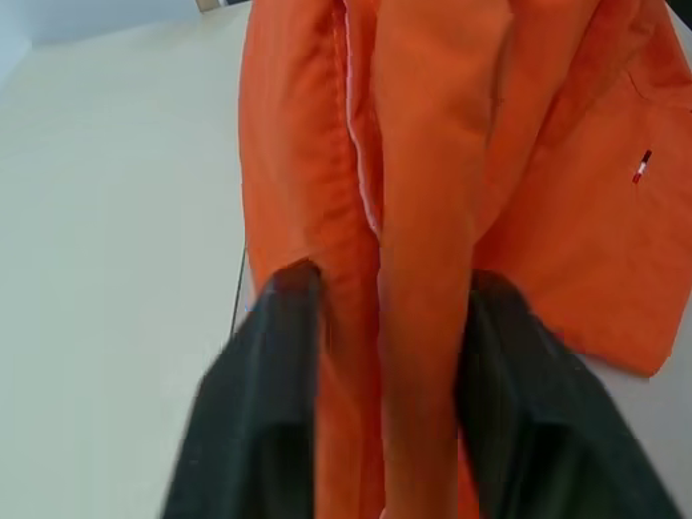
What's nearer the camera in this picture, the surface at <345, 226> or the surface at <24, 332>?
the surface at <345, 226>

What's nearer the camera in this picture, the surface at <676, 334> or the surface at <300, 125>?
the surface at <300, 125>

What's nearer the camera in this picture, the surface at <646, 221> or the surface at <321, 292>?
the surface at <321, 292>

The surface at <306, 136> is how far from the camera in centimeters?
about 9.5 cm

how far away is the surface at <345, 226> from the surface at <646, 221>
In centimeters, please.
about 29.5 cm

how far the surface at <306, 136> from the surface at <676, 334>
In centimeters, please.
about 26.3 cm

